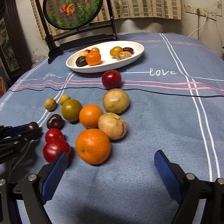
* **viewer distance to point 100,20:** 32 inches
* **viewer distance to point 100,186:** 5 inches
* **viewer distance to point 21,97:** 13 inches
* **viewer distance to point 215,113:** 6 inches
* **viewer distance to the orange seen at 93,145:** 5 inches
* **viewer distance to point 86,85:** 11 inches
